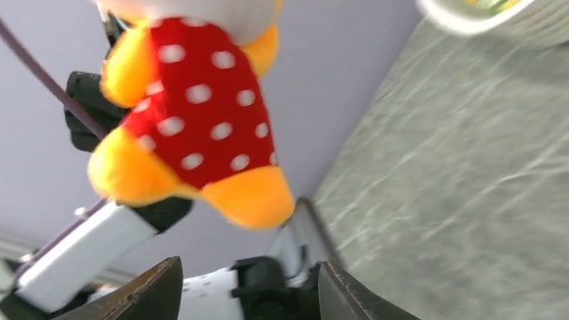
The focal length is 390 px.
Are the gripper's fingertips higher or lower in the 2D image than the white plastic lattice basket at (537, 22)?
lower

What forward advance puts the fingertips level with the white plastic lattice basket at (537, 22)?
~25.7 centimetres

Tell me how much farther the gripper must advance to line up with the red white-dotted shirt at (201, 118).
~5.8 centimetres

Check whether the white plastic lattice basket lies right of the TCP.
yep

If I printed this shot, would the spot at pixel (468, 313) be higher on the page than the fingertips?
nope

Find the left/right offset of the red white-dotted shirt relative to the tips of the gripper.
left: 2.1 centimetres

